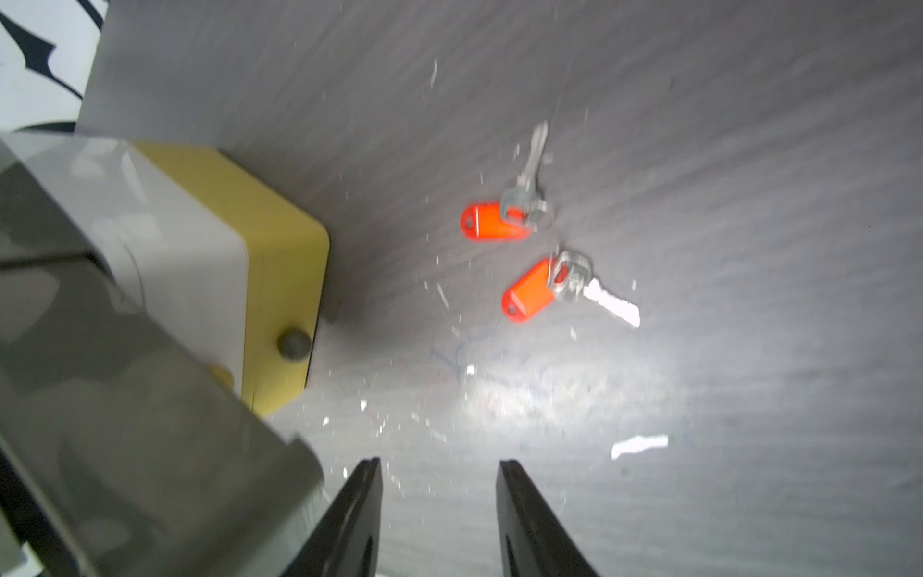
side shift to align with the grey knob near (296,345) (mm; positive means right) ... -138
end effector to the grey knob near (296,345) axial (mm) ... 177
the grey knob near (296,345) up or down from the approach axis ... down
